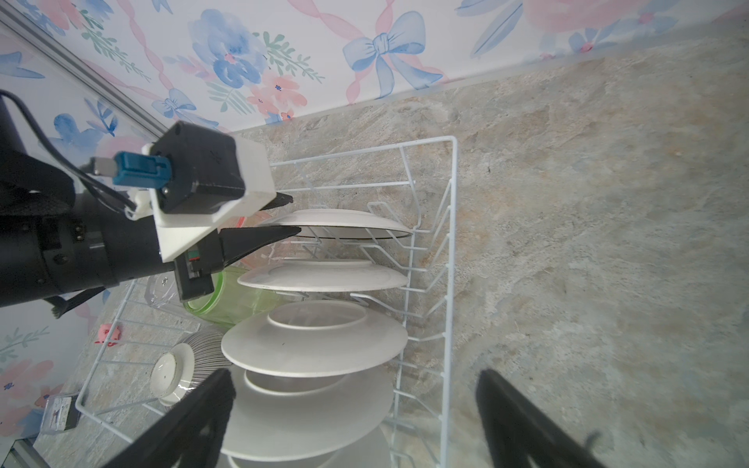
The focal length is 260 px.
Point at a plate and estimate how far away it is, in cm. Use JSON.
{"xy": [316, 338], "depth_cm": 21.0}
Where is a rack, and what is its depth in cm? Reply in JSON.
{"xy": [329, 181], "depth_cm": 46.8}
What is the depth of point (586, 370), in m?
0.235
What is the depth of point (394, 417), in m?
0.283
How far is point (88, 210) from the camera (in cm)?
15.6
